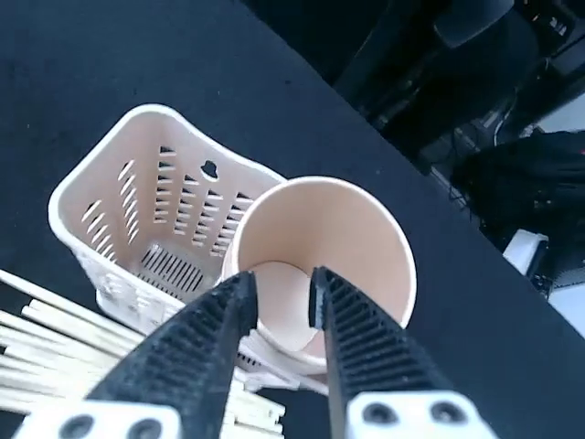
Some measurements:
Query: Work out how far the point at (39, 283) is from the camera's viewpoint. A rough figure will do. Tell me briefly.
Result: Roughly 11 inches from the viewpoint.
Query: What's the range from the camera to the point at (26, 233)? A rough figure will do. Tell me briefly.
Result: I'd say 12 inches.
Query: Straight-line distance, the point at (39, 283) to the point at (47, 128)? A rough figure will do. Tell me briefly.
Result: Roughly 5 inches in a straight line.
